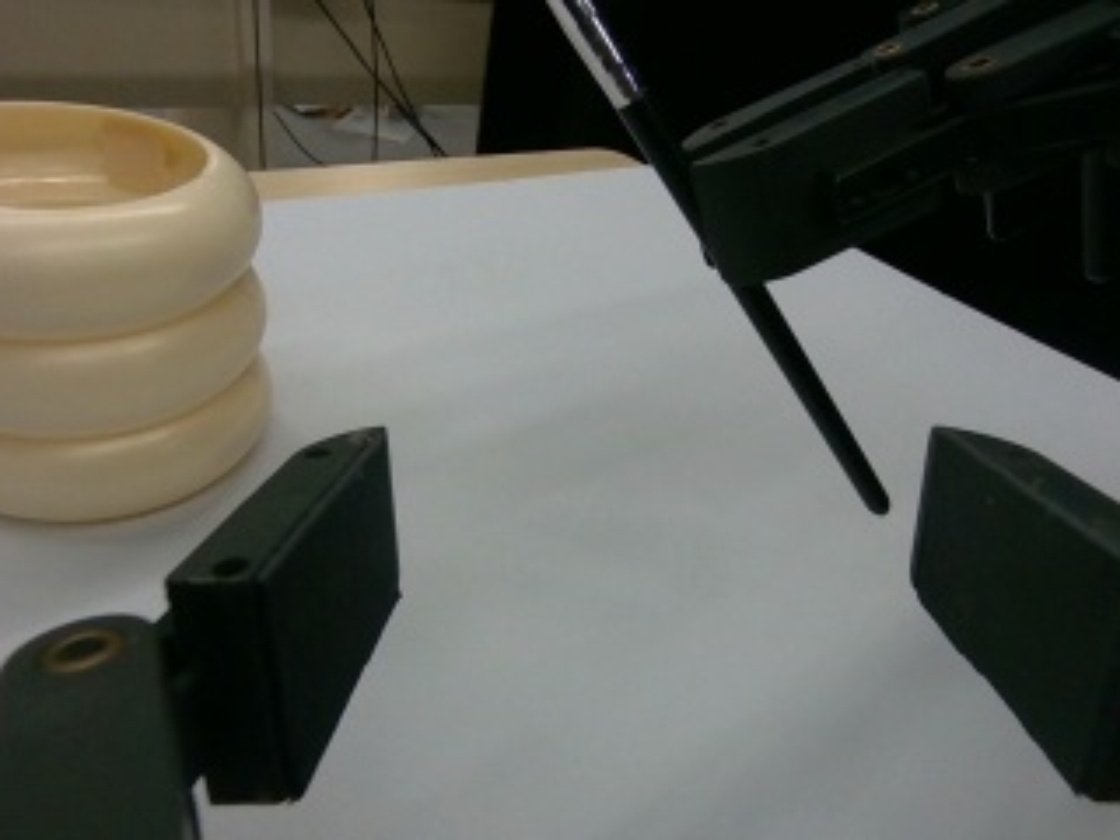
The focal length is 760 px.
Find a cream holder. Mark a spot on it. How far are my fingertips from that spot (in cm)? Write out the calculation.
Where the fingertips would meet: at (662, 470), depth: about 11.4 cm
Cream holder: at (64, 313), depth: about 18.5 cm
Forward = object depth - fingertip depth = 18.5 - 11.4 = 7.1 cm
Right of the fingertips: about -14.1 cm
Down from the fingertips: about -3.4 cm
Straight-line distance = sqrt(forward^2 + right^2 + down^2) = sqrt(7.1^2 + (-14.1)^2 + (-3.4)^2) = 16.1 cm
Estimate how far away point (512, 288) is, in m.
0.414
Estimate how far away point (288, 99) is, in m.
1.555
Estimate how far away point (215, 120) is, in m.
1.581
